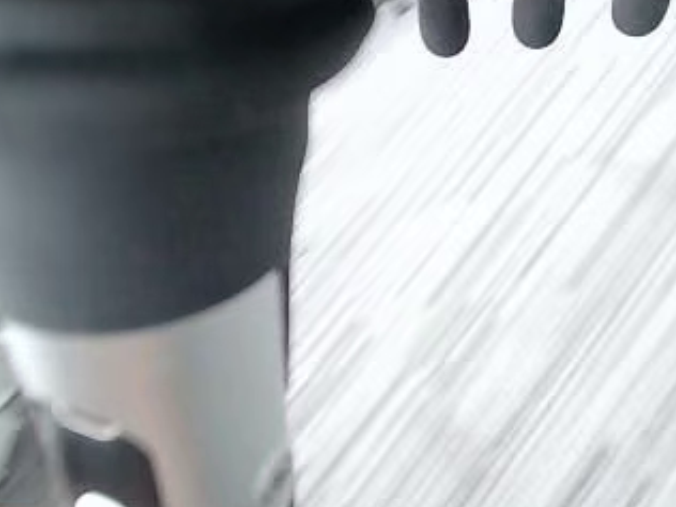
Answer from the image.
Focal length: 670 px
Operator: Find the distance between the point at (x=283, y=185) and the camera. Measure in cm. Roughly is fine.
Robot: The camera is 7 cm from the point at (x=283, y=185).
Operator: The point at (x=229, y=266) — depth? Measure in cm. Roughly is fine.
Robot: Roughly 7 cm from the viewpoint.
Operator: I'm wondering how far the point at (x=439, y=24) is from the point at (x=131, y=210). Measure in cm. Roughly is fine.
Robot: 13 cm or so.
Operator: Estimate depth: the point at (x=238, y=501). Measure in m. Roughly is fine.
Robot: The camera is 0.09 m from the point at (x=238, y=501).
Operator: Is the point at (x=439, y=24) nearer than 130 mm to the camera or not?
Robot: no
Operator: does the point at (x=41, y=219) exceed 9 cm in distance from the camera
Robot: no
